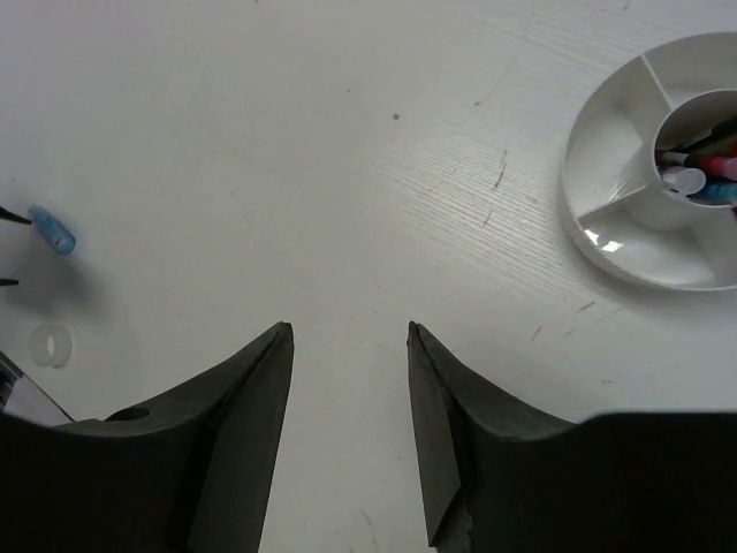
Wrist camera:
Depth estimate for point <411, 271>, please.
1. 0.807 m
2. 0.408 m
2.

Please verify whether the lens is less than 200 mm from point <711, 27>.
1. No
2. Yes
1.

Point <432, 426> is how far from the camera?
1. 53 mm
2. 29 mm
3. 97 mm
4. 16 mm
3.

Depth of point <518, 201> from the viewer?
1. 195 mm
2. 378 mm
2.

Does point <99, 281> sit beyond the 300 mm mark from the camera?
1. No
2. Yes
2.

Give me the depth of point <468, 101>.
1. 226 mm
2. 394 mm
2.

